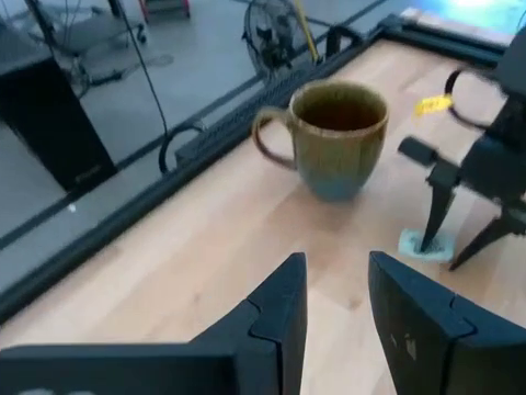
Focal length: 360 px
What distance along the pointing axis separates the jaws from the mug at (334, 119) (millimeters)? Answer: 333 mm
